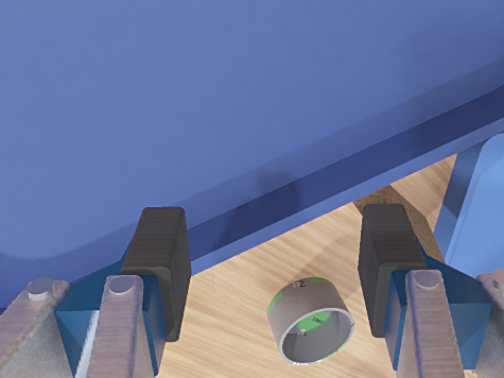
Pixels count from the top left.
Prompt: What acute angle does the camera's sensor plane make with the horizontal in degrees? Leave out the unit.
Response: 38

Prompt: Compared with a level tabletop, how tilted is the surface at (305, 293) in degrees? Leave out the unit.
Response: 89

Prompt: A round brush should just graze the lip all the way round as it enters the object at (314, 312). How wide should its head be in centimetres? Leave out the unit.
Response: 3.3

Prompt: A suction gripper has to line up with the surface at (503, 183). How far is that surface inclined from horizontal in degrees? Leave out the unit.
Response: 0

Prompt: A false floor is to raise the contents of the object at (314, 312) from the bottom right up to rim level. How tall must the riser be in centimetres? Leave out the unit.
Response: 1.7

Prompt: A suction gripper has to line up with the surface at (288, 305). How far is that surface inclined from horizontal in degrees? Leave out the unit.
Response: 89

